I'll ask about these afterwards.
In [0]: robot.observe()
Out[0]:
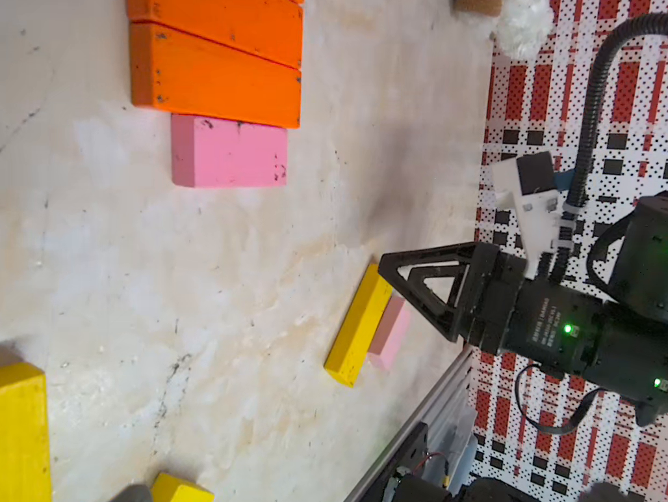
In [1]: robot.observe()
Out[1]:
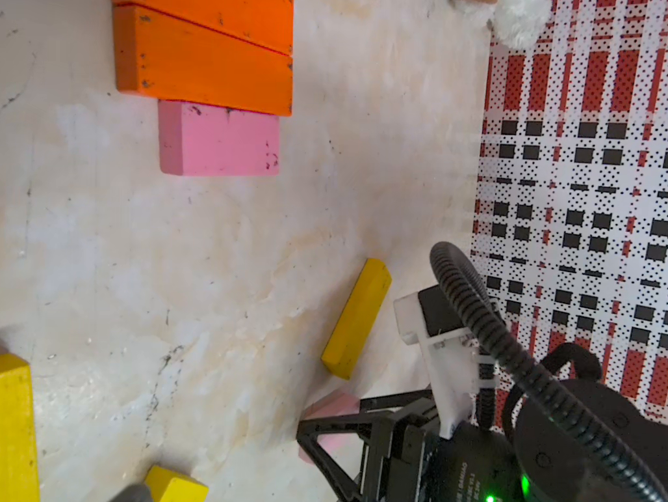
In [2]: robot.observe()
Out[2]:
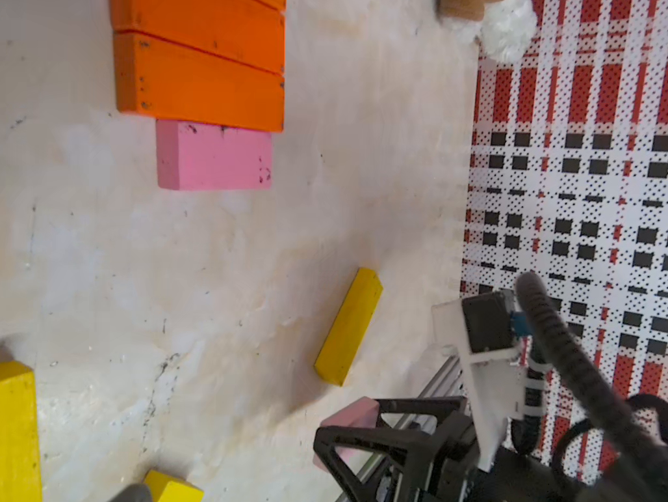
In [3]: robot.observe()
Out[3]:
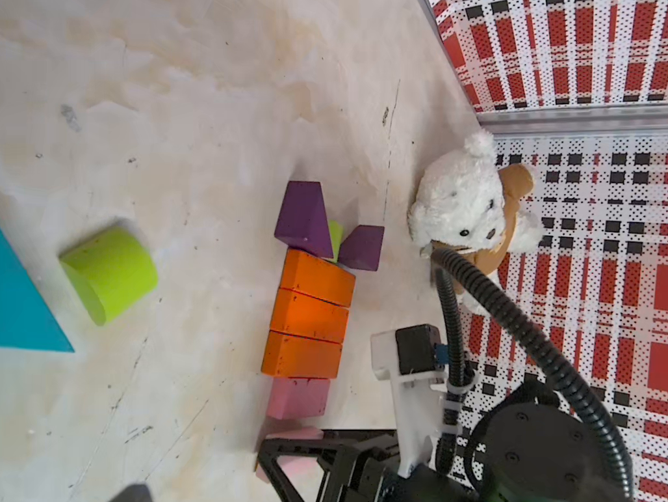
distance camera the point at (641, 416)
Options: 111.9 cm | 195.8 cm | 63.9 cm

63.9 cm

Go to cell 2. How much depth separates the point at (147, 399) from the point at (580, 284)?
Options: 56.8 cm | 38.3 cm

38.3 cm

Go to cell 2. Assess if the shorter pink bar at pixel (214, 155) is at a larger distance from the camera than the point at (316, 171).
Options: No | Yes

No

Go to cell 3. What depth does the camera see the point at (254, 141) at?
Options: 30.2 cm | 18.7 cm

30.2 cm

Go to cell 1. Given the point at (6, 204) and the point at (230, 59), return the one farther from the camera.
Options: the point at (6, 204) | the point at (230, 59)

the point at (230, 59)

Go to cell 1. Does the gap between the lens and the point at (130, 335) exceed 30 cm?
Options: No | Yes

No

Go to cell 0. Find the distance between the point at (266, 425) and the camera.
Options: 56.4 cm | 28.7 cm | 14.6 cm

28.7 cm

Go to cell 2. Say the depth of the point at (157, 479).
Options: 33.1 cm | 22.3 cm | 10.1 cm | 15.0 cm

22.3 cm

